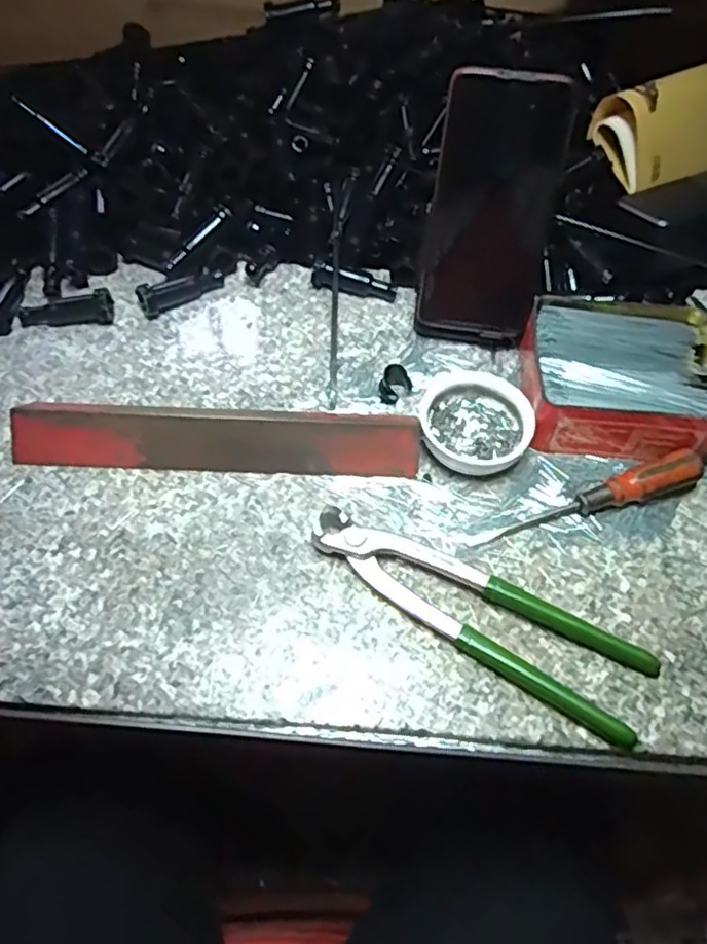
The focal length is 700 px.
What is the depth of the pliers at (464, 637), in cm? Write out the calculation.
Edges: (321, 514), (657, 677)
True size across the view ≈ 21.0 cm
Apparent size = sqrt((657 - 321)^2 + (677 - 514)^2) = 373 px
Depth = focal length * true size / apparent size = 700 * 21.0 / 373 = 39.4 cm
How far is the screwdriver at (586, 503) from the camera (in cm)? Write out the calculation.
Edges: (468, 546), (706, 462)
True size across the view ≈ 15.3 cm
Apparent size = sqrt((706 - 468)^2 + (546 - 462)^2) = 252 px
Depth = focal length * true size / apparent size = 700 * 15.3 / 252 = 42.5 cm
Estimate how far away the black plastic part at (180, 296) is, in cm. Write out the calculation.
Edges: (138, 303), (223, 285)
True size across the view ≈ 6.7 cm
Apparent size = sqrt((223 - 138)^2 + (303 - 285)^2) = 87 px
Depth = focal length * true size / apparent size = 700 * 6.7 / 87 = 53.9 cm
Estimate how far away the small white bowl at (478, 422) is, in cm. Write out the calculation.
Edges: (418, 421), (536, 421)
True size across the view ≈ 7.7 cm
Apparent size = 536 - 418 = 118 px
Depth = focal length * true size / apparent size = 700 * 7.7 / 118 = 45.7 cm
